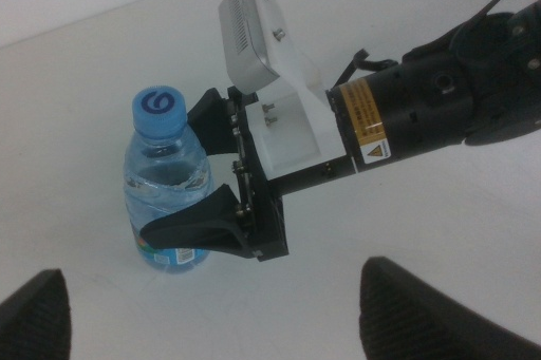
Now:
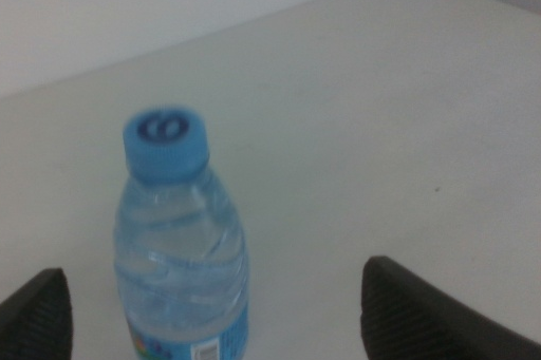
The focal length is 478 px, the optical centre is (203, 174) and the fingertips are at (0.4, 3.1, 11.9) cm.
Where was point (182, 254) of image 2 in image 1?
[170, 183]
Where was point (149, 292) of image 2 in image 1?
[148, 206]
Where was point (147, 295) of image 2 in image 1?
[146, 207]
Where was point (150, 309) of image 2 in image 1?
[148, 217]
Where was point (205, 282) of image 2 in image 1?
[184, 199]
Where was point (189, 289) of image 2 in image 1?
[174, 204]
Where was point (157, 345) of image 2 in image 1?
[152, 241]
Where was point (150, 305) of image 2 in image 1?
[148, 214]
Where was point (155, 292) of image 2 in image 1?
[152, 206]
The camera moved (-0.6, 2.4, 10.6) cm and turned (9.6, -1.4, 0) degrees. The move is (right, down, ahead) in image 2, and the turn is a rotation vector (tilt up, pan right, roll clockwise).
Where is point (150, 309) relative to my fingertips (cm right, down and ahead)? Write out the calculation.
In image 1: (148, 217)
Lens distortion: small
With the camera's turn undone = (148, 217) rotated by (-9.6, 1.4, 0) degrees = (158, 300)
Disparity in y = 300 − 309 = -9 px, too small to triangulate
Depth ≈ 22.4 cm
Right of the camera = (x − centre x) × depth / focal length = (150 − 203) × 22.4 / 478 = -2.5 cm
Down from the camera = (y − centre y) × depth / focal length = (309 − 174) × 22.4 / 478 = 6.3 cm
From the fingertips = (right, down, depth) − fingertips = (-2.5, 6.3, 22.4) − (0.4, 3.1, 11.9) = (-2.9, 3.2, 10.5) cm
Between the fingers? no
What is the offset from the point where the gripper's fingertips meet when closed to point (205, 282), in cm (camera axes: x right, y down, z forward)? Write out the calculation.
In image 1: (184, 199)
Lens distortion: small, but the point shifts too little to triangulate reliably
Depth ≈ 22.5 cm
Right of the camera = (x − centre x) × depth / focal length = (205 − 203) × 22.5 / 478 = 0.1 cm
Down from the camera = (y − centre y) × depth / focal length = (282 − 174) × 22.5 / 478 = 5.1 cm
From the fingertips = (right, down, depth) − fingertips = (0.1, 5.1, 22.5) − (0.4, 3.1, 11.9) = (-0.3, 2.0, 10.6) cm
Between the fingers? no
